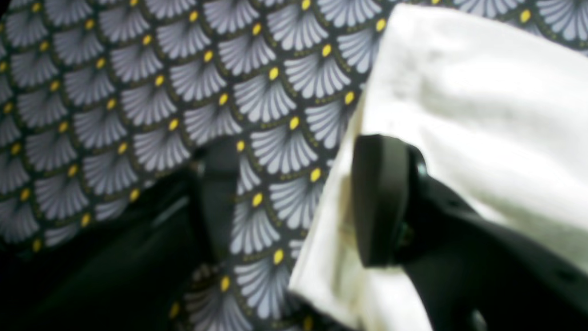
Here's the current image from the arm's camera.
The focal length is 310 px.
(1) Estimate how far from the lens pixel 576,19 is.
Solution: approx. 13.5 centimeters
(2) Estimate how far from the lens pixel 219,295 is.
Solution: approx. 13.6 centimeters
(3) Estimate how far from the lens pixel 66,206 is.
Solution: approx. 15.9 centimeters
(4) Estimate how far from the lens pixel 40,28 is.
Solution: approx. 18.9 centimeters
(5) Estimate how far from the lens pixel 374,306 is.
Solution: approx. 11.6 centimeters
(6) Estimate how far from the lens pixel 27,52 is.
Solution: approx. 18.7 centimeters
